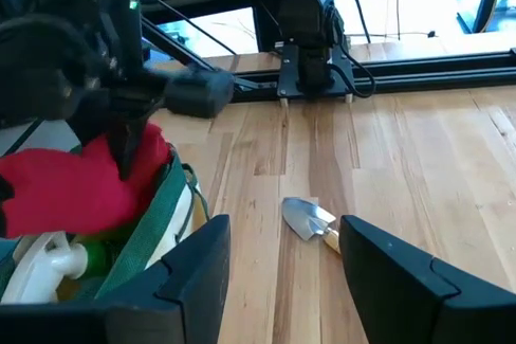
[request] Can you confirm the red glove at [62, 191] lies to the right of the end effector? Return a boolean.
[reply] false
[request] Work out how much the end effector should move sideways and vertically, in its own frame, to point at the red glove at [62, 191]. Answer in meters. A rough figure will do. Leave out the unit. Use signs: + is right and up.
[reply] -0.14, -0.04
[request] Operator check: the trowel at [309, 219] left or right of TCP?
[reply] right
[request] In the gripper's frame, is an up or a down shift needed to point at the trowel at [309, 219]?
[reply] down
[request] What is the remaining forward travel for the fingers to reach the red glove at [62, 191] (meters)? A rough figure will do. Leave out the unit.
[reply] 0.11
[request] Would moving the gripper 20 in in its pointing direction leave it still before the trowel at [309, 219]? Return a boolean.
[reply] false
